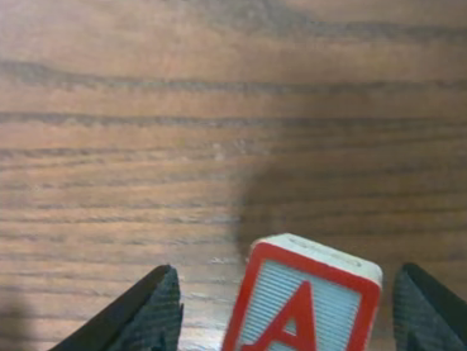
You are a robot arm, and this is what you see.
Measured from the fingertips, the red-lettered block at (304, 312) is 9 mm away.
